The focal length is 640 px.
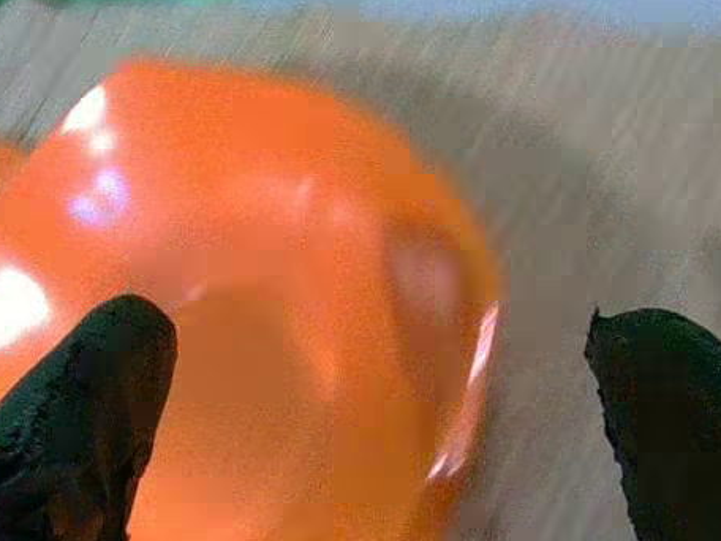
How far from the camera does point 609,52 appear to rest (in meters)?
0.191

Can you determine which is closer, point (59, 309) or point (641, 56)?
point (641, 56)

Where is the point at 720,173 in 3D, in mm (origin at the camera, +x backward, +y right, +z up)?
(-165, 90, 24)

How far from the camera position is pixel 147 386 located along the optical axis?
87 mm

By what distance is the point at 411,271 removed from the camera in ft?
0.567

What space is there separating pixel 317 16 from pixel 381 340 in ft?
0.478

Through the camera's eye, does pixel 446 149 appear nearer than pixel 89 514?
No

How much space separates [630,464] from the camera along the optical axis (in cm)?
8.9

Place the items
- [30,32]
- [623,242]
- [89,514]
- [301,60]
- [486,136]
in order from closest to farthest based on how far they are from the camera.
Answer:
[89,514] < [623,242] < [486,136] < [301,60] < [30,32]

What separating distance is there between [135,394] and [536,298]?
0.120 metres

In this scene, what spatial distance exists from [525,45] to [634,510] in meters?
0.159

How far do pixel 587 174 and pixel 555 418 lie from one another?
0.067 metres

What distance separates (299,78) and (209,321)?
0.100 metres

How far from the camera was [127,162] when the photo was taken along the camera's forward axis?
21.1cm

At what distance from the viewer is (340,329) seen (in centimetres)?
19.0

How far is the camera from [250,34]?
0.891 feet

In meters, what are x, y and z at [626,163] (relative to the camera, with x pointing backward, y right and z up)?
(-0.176, 0.072, 0.029)

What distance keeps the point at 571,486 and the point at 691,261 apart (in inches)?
2.45

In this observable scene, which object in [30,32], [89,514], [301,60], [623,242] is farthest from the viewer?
[30,32]

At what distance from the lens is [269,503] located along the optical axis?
7.35 inches

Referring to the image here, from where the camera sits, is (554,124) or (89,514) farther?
(554,124)

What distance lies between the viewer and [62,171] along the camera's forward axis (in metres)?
0.210

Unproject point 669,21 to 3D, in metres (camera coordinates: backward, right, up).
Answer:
(-0.185, 0.088, 0.071)
